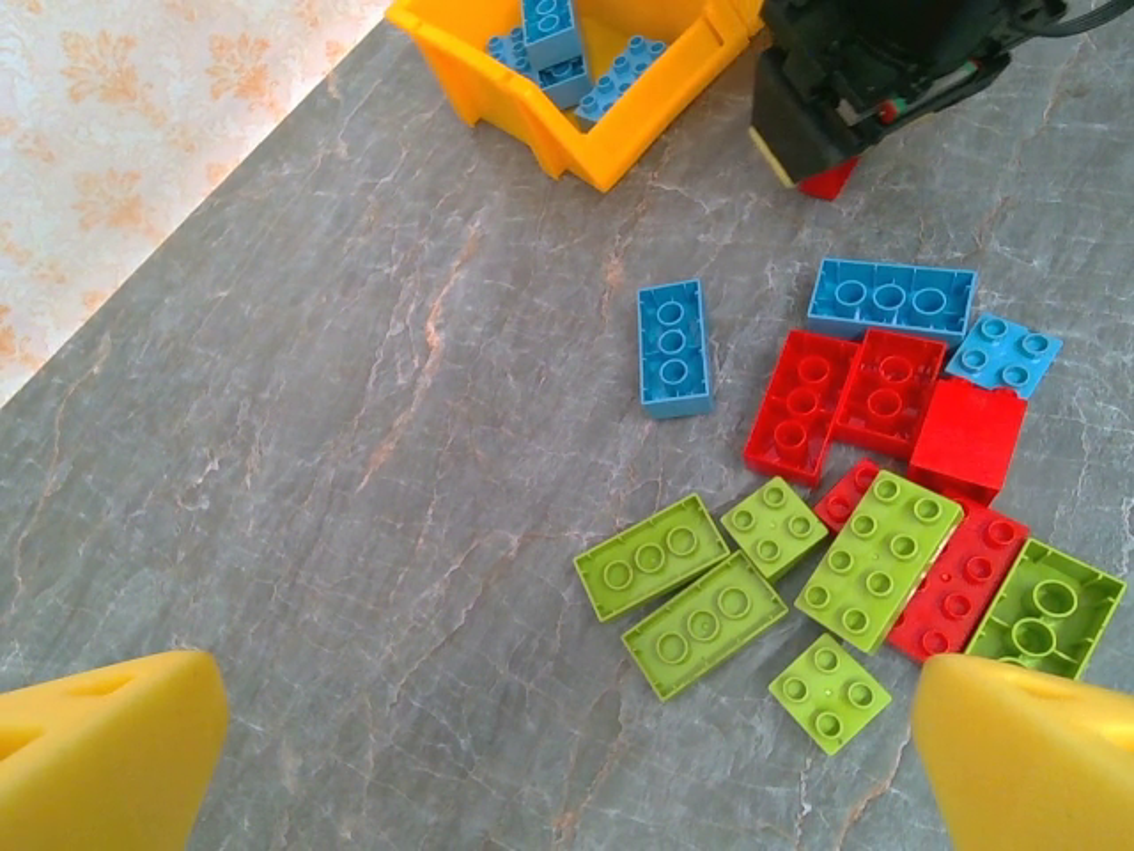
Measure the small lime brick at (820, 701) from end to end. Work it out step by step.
Actual size ≈ 3.2 cm
Opposite edges: (798, 723), (860, 665)
Apparent size = √((860 − 798)² + (723 − 665)²) = 85 px
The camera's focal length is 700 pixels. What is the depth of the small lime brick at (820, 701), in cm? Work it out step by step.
Distance = focal length × actual size / apparent size = 700 × 3.2 / 85 = 26.4 cm
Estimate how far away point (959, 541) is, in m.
0.262
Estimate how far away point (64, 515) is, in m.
0.469
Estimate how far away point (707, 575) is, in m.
0.293
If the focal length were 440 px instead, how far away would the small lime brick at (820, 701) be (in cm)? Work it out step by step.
Distance = focal length × actual size / apparent size = 440 × 3.2 / 85 = 16.6 cm
